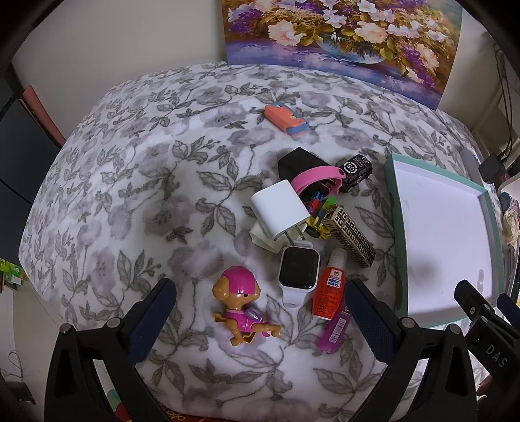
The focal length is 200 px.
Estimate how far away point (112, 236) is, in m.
0.234
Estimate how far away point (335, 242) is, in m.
0.216
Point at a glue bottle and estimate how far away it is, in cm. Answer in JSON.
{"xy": [329, 291], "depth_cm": 17.8}
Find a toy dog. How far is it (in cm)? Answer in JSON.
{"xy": [242, 304], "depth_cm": 17.6}
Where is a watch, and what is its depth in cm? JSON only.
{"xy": [298, 271], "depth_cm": 16.3}
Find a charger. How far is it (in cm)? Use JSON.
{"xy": [281, 208], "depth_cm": 17.6}
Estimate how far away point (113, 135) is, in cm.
33.0
